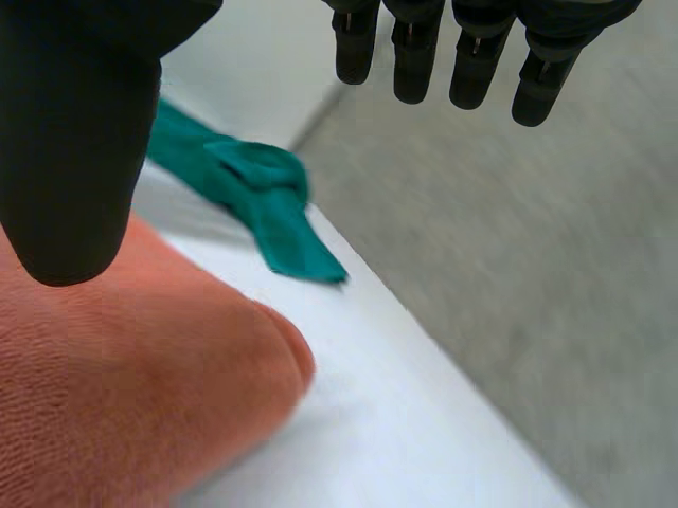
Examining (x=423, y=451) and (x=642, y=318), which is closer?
(x=423, y=451)

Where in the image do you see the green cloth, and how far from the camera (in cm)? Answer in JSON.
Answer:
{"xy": [250, 206], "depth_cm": 50.8}

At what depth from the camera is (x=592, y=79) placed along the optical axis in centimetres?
62.2

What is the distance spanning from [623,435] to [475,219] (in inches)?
14.02

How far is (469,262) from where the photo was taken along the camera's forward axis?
677mm

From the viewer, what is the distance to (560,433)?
22.42 inches

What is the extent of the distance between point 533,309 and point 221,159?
0.49 m

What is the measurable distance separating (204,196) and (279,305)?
165 millimetres

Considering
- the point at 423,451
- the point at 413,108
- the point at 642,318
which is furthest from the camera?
the point at 413,108

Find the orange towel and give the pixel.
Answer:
(117, 391)

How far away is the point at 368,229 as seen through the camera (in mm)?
790

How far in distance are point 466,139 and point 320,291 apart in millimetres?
402

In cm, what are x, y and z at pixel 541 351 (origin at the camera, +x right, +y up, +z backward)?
(29.8, -14.6, -59.9)

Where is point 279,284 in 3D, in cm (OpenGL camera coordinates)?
(-6.0, -3.6, -45.0)

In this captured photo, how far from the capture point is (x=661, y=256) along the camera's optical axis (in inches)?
21.29

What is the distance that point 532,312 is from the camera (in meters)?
0.61

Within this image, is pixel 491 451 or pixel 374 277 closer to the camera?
pixel 491 451

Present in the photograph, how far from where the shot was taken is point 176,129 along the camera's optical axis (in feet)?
1.79

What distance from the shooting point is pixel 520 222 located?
644 millimetres
